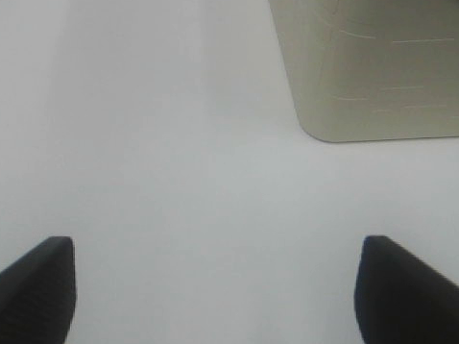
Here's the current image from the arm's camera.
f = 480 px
<question>depth of the beige bin at <389, 47>
(Unit: cm)</question>
<answer>36.3 cm</answer>
<question>For alignment with the beige bin at <389, 47>, is a rightward move of the end effector required?</question>
<answer>yep</answer>
